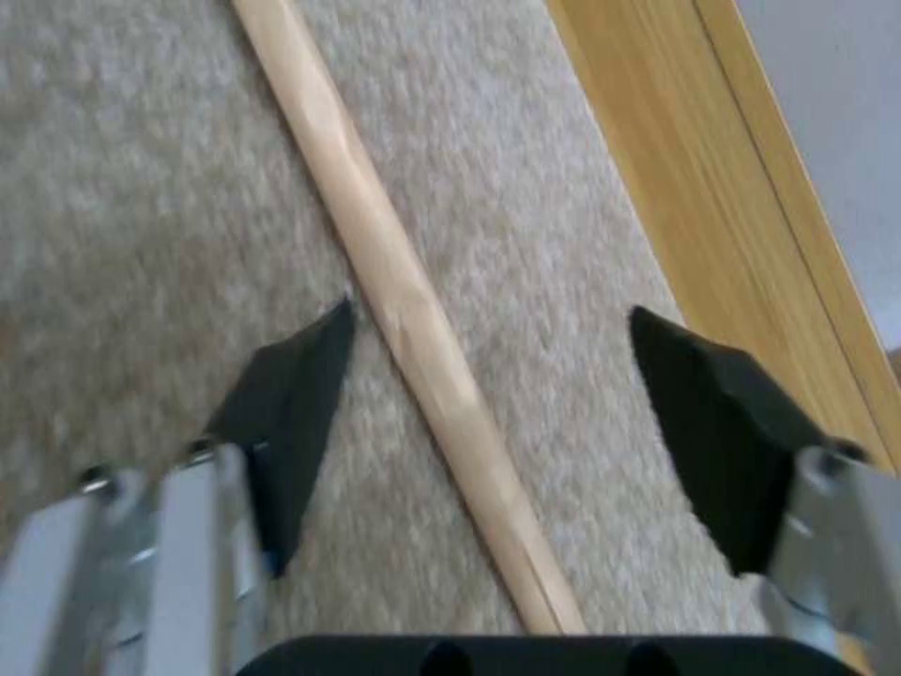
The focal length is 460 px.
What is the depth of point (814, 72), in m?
0.734
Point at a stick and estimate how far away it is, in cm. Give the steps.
Position in the image: (404, 310)
Endpoints: (379, 330), (438, 302)
Size in the image = √((438 - 379)² + (330 - 302)²) = 65 px
Physical size ≈ 1.8 cm
Distance = focal length · physical size / size in the image = 460 · 1.8 / 65 = 12.7 cm
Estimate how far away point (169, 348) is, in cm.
9.9
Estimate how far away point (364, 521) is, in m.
0.119
